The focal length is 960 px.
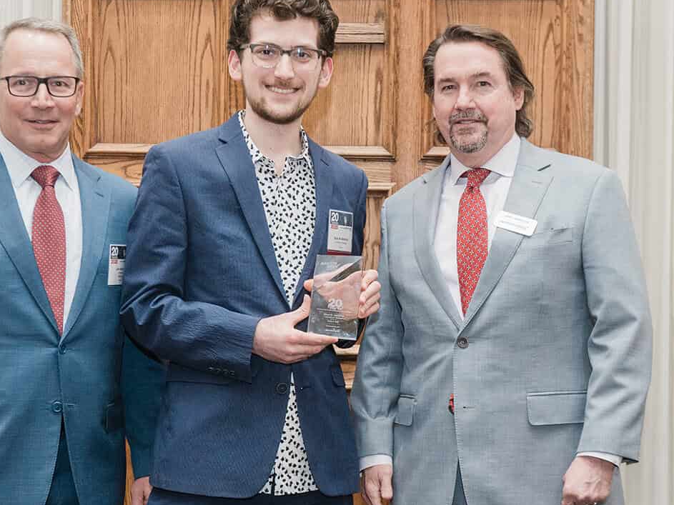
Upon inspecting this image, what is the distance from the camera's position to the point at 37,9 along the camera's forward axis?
11.4 feet

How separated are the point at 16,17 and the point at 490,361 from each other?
90.7 inches

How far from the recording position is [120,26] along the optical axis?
3.05 metres

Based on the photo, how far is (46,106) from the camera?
2.12m

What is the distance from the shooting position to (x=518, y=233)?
7.03 feet

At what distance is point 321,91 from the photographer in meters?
3.09

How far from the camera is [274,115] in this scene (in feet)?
7.07

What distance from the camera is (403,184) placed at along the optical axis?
307 cm

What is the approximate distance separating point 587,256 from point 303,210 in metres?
0.64

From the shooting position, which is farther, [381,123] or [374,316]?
[381,123]

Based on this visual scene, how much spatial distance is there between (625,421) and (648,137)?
171cm

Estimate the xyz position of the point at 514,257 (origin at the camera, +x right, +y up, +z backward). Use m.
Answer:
(0.39, -0.01, -2.13)

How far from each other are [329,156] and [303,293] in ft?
1.22

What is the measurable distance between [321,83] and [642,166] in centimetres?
164

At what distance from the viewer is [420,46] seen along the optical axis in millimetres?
3039

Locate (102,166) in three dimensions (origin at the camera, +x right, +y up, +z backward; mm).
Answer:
(-747, 275, -3059)

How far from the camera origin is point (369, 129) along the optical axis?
3.07m

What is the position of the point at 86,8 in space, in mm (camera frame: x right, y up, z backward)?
(-790, 770, -3042)

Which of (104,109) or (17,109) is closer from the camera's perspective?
(17,109)

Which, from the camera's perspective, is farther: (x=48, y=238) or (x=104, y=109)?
(x=104, y=109)

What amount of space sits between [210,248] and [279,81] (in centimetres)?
40
